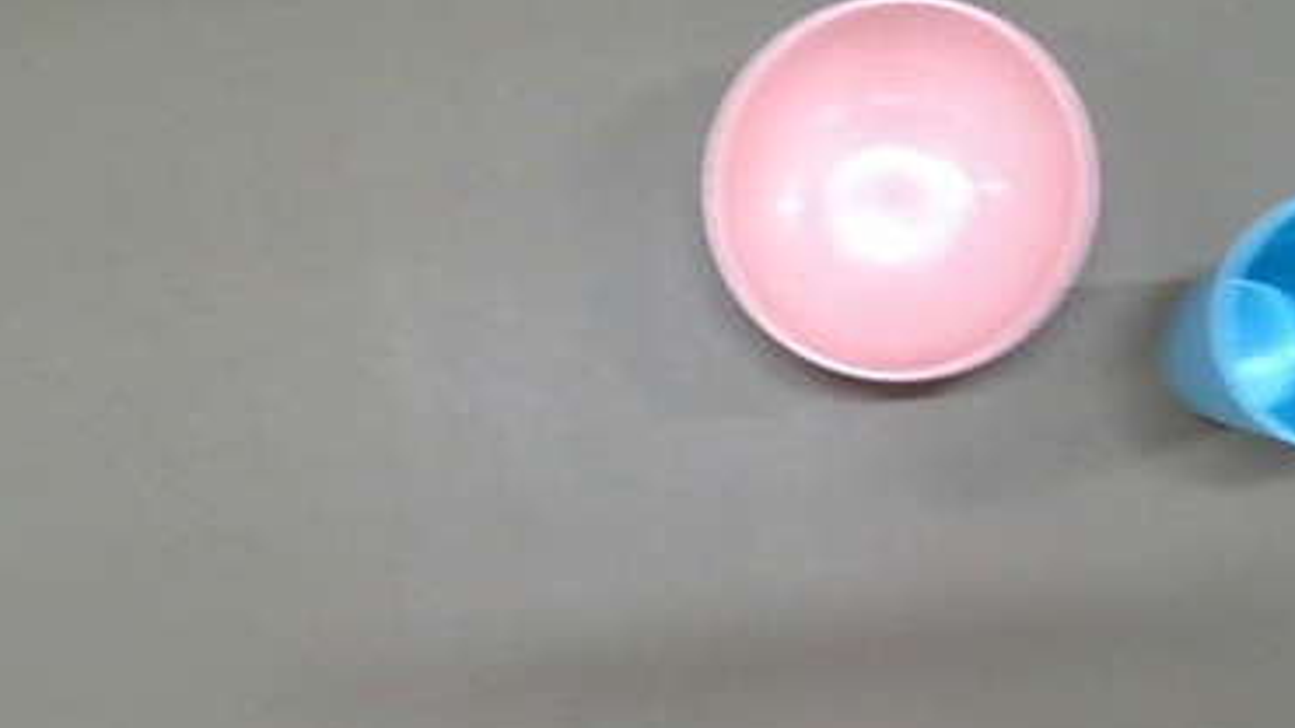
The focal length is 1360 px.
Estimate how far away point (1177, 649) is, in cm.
53.5
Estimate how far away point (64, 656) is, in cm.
57.1
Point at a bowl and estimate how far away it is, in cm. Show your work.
Pixel: (897, 187)
Endpoints: (705, 187), (1097, 187)
Apparent size = 1097 − 705 = 392 px
Physical size ≈ 13.9 cm
Depth = focal length × physical size ÷ apparent size = 1360 × 13.9 ÷ 392 = 48.2 cm
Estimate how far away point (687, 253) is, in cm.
54.0
